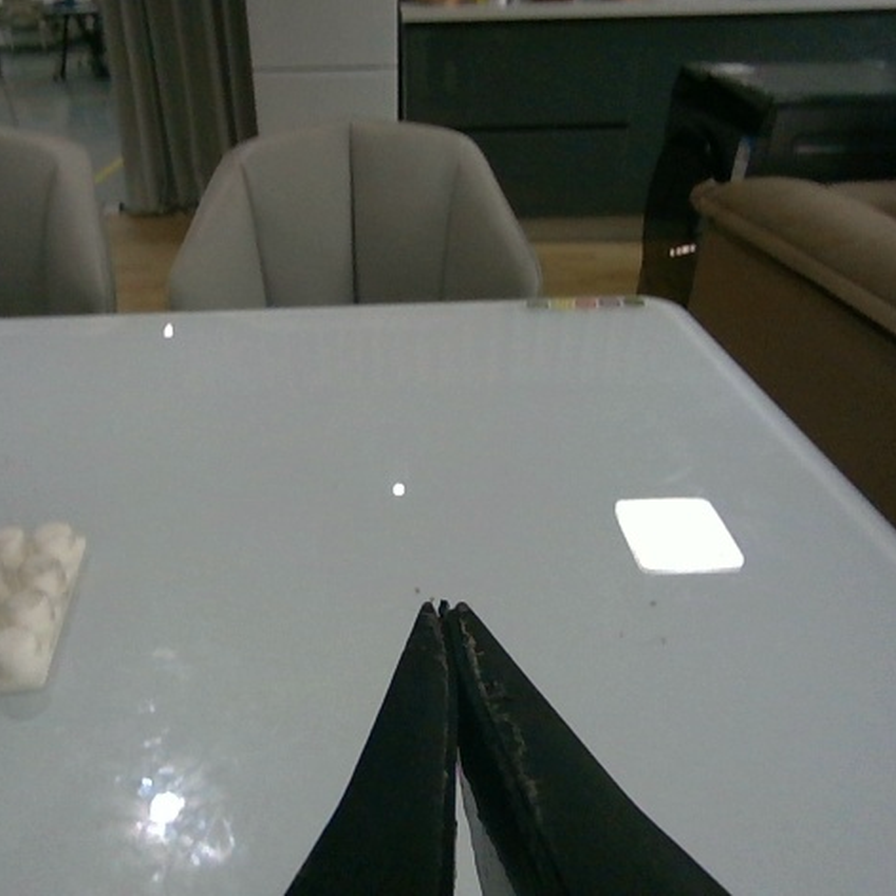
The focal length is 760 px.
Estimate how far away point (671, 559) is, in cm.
51.0
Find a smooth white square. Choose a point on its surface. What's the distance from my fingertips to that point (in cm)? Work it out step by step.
Where the fingertips would meet: at (413, 619), depth ≈ 10.0 cm
Smooth white square: at (676, 534), depth ≈ 53.3 cm
Forward = object depth − fingertip depth = 53.3 − 10.0 = 43.3 cm
Right of the fingertips ≈ 22.0 cm
Down from the fingertips ≈ 3.7 cm
Distance = √(forward² + right² + down²) = √(43.3² + 22.0² + 3.7²) = 48.7 cm
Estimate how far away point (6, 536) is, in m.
0.51
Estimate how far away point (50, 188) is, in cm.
94.7
